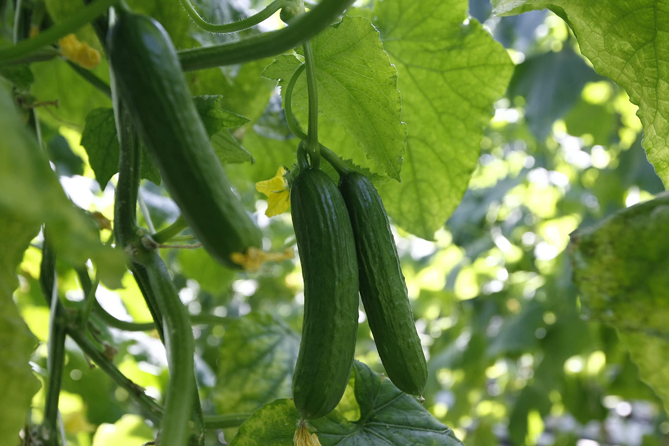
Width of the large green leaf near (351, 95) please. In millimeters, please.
Roughly 74 mm.
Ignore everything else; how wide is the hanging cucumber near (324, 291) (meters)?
0.031 m or so.
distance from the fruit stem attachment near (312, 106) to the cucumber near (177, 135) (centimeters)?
I'd say 15.6 cm.
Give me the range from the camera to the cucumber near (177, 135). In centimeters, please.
The camera is 45.9 cm from the cucumber near (177, 135).
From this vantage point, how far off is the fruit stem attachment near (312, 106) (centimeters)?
Maybe 59.7 cm.
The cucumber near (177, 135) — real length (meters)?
Roughly 0.141 m.
